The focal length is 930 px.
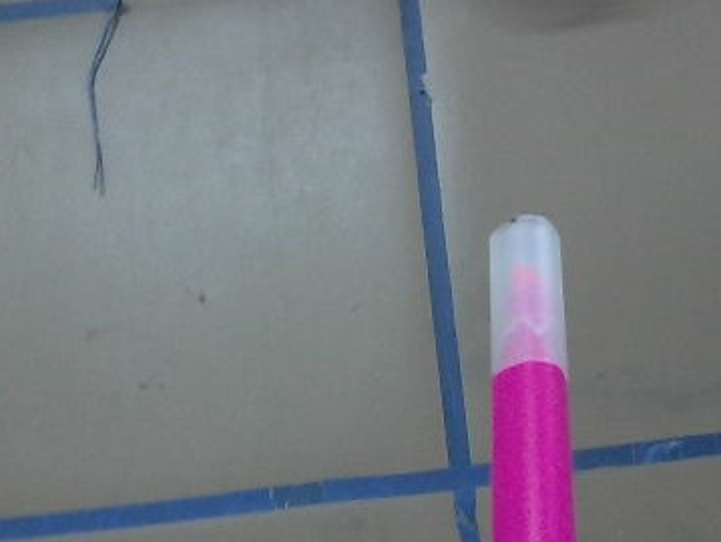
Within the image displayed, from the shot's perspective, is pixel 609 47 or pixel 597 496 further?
pixel 609 47

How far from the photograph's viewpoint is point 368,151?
0.450 metres

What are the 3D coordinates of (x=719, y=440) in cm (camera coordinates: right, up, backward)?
(16.0, -7.6, -39.9)

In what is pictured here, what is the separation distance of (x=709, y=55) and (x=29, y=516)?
1.255 ft

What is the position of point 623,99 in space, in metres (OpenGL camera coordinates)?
(0.125, 0.082, -0.439)

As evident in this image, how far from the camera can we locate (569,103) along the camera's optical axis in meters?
0.442

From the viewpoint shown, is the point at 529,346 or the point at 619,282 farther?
the point at 619,282

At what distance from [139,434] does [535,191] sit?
0.214m

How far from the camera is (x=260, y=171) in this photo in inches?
17.94

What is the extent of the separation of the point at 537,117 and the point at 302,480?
0.202 m

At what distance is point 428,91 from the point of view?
0.453m

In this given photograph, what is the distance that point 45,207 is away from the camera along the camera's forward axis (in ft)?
1.530

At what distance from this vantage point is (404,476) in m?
0.415

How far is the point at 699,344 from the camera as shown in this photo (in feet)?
1.343

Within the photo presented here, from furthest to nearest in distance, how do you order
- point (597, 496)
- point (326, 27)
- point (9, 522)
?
point (326, 27)
point (9, 522)
point (597, 496)

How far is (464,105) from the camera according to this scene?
0.449 metres

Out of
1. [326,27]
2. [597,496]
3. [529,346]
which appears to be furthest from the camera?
[326,27]

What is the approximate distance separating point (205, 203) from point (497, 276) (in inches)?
10.47

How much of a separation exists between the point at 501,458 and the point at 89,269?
322mm

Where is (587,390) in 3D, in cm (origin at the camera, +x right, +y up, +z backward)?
(10.2, -5.4, -41.2)

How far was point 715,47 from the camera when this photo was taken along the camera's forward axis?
43.8cm

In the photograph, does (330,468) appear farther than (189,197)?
No

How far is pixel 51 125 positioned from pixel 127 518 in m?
0.193
